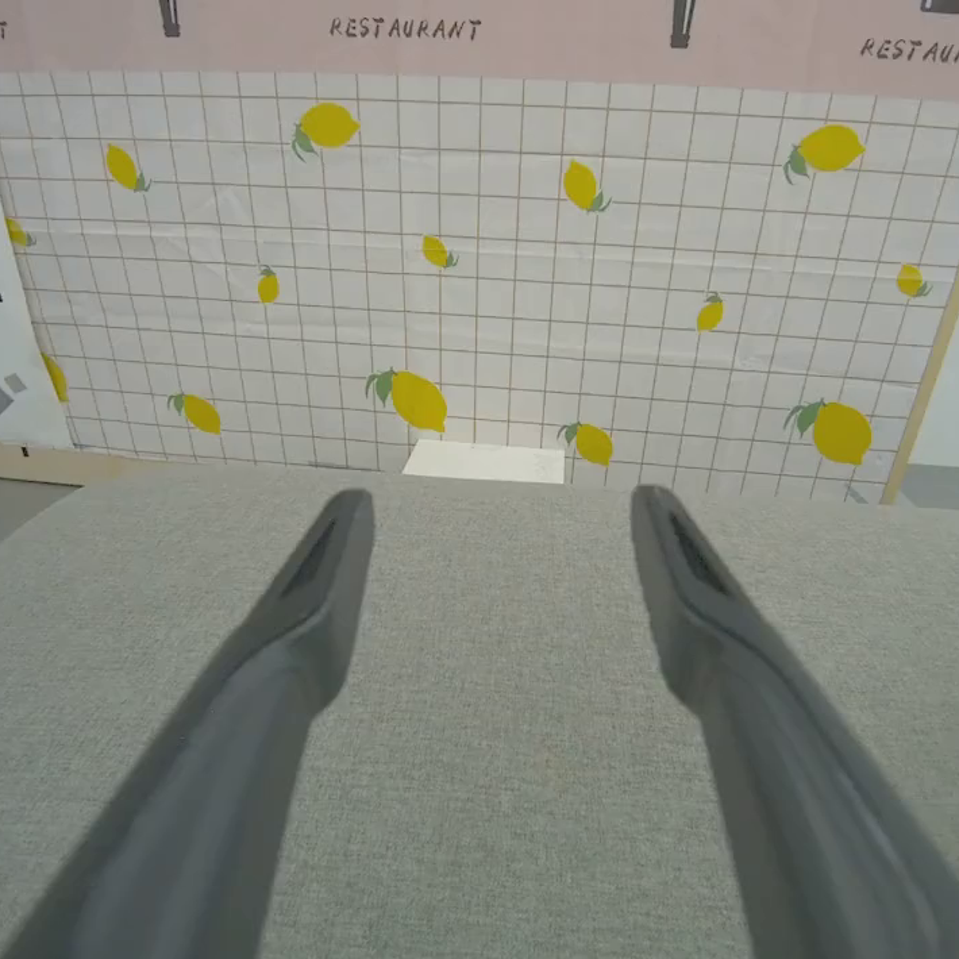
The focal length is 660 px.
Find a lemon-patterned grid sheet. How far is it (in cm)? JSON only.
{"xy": [632, 268], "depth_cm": 82.1}
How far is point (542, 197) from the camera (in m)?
0.80
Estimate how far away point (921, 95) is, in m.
0.70
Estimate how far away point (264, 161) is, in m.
0.81
